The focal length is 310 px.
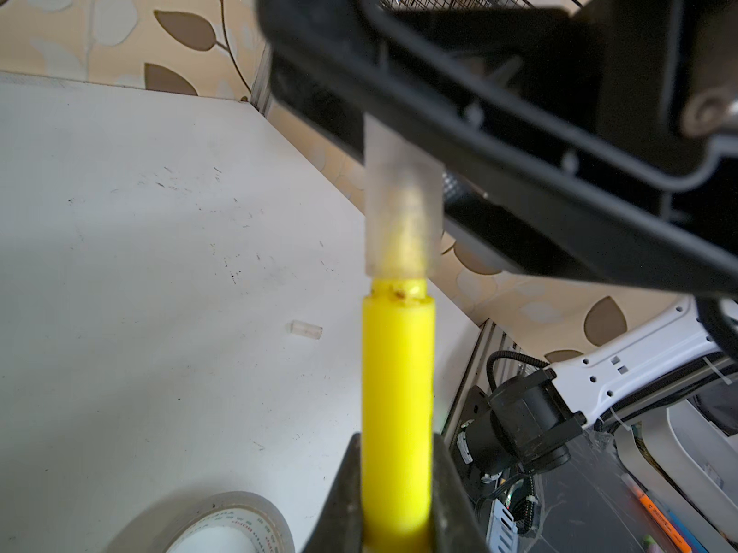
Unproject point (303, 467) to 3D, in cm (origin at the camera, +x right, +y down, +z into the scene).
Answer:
(-6.0, 16.9, 30.1)

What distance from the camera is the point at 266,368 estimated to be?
1.134ft

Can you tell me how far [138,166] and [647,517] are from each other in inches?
37.24

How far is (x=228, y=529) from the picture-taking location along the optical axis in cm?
24.5

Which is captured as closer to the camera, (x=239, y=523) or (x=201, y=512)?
(x=201, y=512)

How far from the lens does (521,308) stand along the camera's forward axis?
24.55 inches

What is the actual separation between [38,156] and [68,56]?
0.722 ft

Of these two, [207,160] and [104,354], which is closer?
[104,354]

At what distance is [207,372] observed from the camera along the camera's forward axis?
1.036ft

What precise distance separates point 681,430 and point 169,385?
0.916 m

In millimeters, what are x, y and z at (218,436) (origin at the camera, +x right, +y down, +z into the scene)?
(-130, 132, 286)

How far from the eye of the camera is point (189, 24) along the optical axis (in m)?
0.574

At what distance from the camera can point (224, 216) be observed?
46.3 centimetres

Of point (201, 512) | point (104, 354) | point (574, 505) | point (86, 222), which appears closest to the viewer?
point (201, 512)

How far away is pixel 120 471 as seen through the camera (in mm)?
244

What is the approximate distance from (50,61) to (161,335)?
45.5 centimetres

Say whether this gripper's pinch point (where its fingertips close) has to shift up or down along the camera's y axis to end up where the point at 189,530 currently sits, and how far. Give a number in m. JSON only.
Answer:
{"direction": "down", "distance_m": 0.100}

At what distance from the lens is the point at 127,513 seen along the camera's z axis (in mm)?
232

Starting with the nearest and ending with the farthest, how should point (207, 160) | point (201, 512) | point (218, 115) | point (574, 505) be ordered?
1. point (201, 512)
2. point (574, 505)
3. point (207, 160)
4. point (218, 115)

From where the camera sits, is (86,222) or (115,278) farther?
(86,222)

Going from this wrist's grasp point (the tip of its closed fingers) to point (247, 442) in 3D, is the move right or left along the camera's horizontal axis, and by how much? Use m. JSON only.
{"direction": "left", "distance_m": 0.116}

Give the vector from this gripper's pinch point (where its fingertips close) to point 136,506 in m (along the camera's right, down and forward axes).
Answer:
(-0.171, 0.102, 0.141)

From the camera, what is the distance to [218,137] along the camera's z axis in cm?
58.5

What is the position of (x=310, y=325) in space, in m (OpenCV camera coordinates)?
(-0.072, 0.060, 0.408)

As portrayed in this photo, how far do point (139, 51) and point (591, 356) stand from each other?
2.580ft

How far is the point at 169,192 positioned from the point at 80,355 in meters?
0.233

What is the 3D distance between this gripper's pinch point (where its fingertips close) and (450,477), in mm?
25
